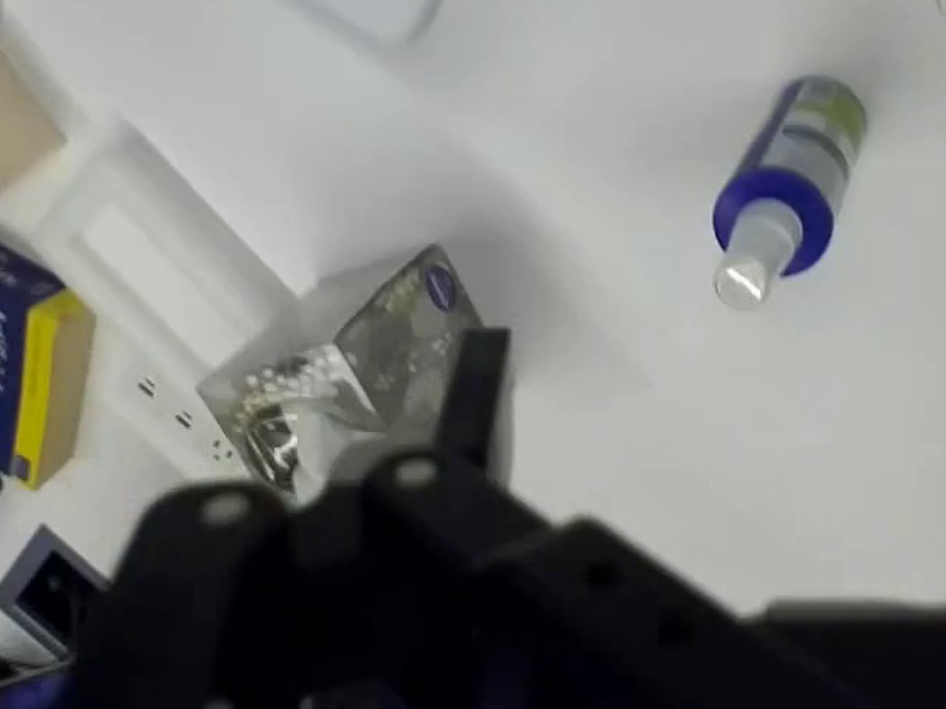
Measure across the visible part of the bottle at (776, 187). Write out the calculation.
True span ≈ 4.7 cm
Opposite edges: (739, 165), (835, 223)
Span in pixels = √((835 − 739)² + (223 − 165)²) = 112 px
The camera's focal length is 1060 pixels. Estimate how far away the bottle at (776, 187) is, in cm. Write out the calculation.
Distance = focal length × true span / span in pixels = 1060 × 4.7 / 112 = 44.5 cm
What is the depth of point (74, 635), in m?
0.978
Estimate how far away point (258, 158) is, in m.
0.698
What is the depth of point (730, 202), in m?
0.458
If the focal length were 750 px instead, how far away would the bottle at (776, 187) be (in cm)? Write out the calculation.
Distance = focal length × true span / span in pixels = 750 × 4.7 / 112 = 31.5 cm
